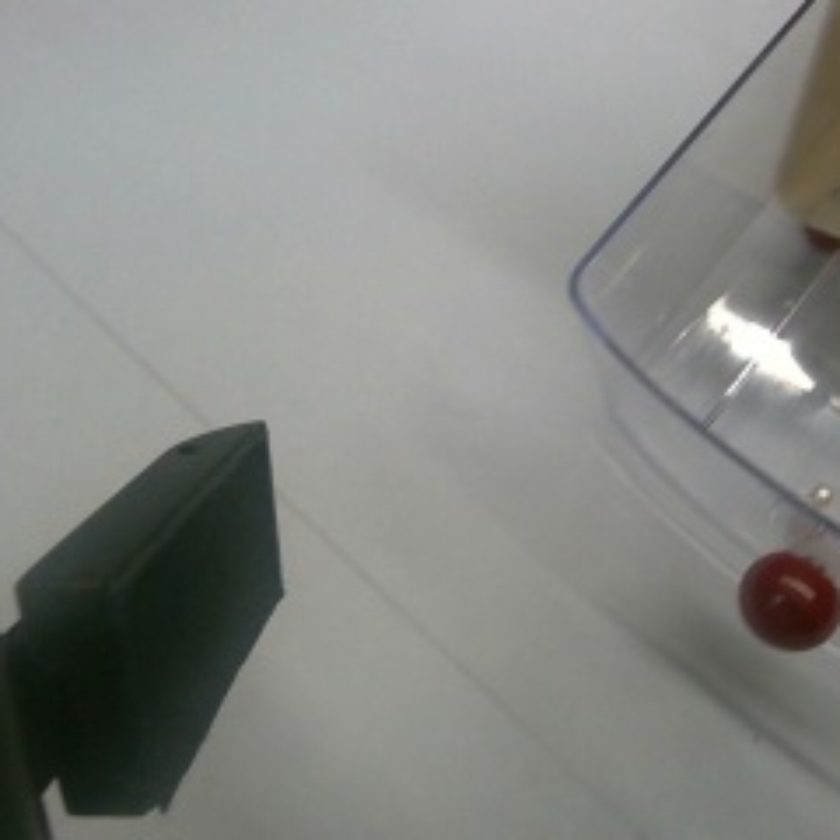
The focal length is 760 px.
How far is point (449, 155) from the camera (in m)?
0.249
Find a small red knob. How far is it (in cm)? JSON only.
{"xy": [785, 589], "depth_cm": 12.9}
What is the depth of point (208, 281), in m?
0.228
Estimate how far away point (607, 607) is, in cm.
16.8
